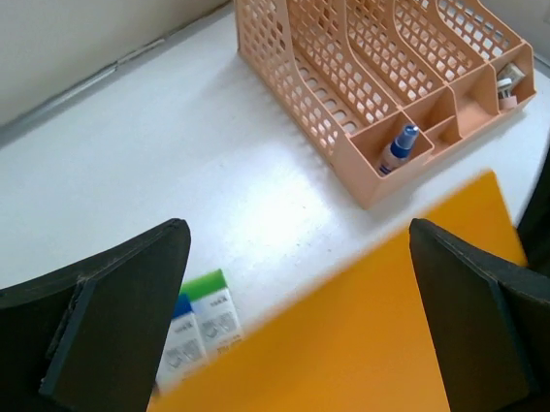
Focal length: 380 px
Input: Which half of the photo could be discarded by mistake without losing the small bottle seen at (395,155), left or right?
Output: left
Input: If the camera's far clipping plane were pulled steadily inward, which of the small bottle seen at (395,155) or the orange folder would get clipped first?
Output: the small bottle
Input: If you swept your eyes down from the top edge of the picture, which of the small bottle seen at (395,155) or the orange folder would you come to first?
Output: the small bottle
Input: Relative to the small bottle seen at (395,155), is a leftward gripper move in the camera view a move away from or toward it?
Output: away from
